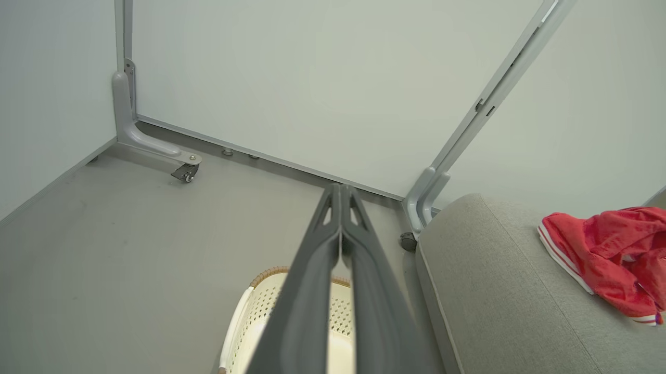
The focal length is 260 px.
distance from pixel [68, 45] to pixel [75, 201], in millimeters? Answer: 349 millimeters
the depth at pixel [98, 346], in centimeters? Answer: 39.5 centimeters
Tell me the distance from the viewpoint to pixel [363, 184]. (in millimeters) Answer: 932 millimeters
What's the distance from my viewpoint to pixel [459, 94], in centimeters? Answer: 75.0 centimeters
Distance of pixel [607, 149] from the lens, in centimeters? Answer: 86.2 centimeters
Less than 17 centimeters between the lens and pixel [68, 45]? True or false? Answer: False
